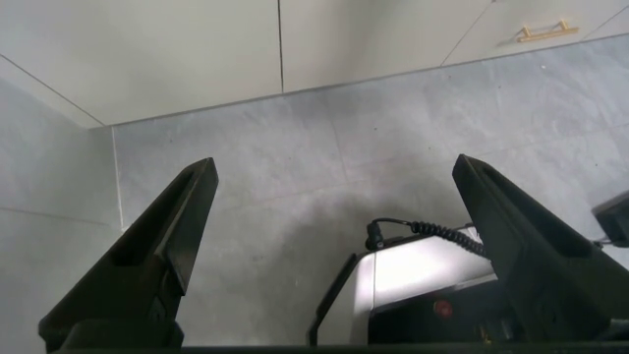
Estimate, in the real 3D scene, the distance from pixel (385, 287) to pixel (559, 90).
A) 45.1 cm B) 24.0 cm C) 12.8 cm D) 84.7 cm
D) 84.7 cm

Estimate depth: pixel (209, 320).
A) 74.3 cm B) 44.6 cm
A) 74.3 cm

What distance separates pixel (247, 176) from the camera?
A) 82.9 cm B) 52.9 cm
A) 82.9 cm

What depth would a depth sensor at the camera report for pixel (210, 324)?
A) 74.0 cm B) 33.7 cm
A) 74.0 cm

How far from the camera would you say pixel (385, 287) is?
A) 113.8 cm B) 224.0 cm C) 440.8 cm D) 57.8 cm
D) 57.8 cm

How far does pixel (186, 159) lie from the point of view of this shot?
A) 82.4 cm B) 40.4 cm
A) 82.4 cm

